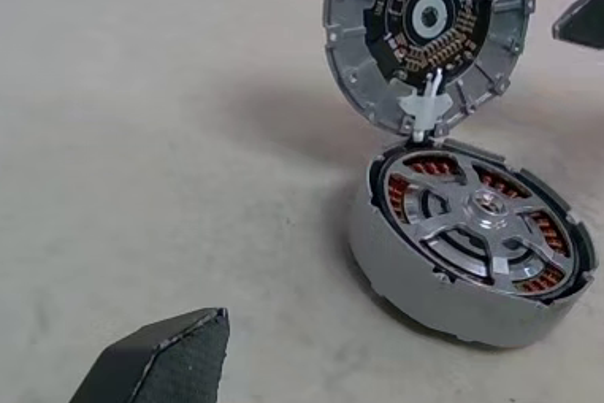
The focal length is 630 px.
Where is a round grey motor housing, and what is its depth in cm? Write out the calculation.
Location: (473, 248)
Endpoints: (361, 190), (576, 298)
Size in the image = √((576 − 361)² + (298 − 190)²) = 241 px
True size ≈ 8.4 cm
Depth = focal length × true size ÷ size in the image = 630 × 8.4 ÷ 241 = 22.0 cm
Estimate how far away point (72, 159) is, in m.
0.23
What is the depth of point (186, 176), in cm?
23.8
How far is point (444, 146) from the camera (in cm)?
26.1
